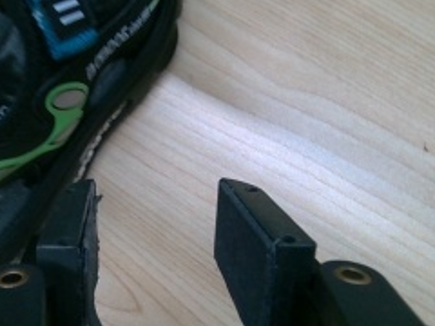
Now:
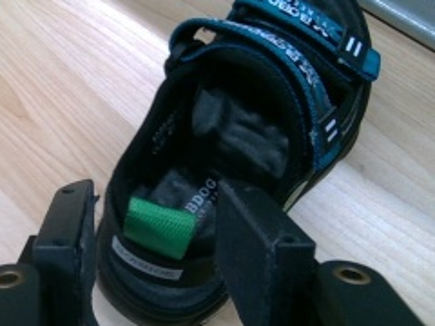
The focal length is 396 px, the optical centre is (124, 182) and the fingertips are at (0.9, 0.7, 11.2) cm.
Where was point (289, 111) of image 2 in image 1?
out of view
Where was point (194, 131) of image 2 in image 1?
out of view
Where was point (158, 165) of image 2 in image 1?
out of view
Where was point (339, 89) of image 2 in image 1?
out of view
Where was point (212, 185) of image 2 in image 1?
[6, 112]
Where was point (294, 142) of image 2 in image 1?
[25, 29]
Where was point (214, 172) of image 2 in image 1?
[8, 98]
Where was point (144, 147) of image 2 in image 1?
out of view
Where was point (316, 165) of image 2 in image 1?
[54, 53]
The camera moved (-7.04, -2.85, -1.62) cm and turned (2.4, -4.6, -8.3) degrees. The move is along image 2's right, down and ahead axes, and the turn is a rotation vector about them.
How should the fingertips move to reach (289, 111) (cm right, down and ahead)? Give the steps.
Match in image 1: out of view, so can't triangulate
Depth ≈ 13.0 cm
Right of the camera = (x - centre x) · depth / focal length = (289 - 124) · 13.0 / 396 = 5.4 cm
Down from the camera = (y - centre y) · depth / focal length = (111 - 182) · 13.0 / 396 = -2.3 cm
Offset = (right, down, depth) - fingertips = (5.4, -2.3, 13.0) - (0.9, 0.7, 11.2) = (4.5, -3.0, 1.8) cm
Between the fingers? no
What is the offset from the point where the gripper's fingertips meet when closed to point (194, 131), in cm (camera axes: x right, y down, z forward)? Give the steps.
Match in image 1: out of view, so can't triangulate
Depth ≈ 18.3 cm
Right of the camera = (x - centre x) · depth / focal length = (194 - 124) · 18.3 / 396 = 3.2 cm
Down from the camera = (y - centre y) · depth / focal length = (131 - 182) · 18.3 / 396 = -2.4 cm
Offset = (right, down, depth) - fingertips = (3.2, -2.4, 18.3) - (0.9, 0.7, 11.2) = (2.3, -3.1, 7.1) cm
Between the fingers? no
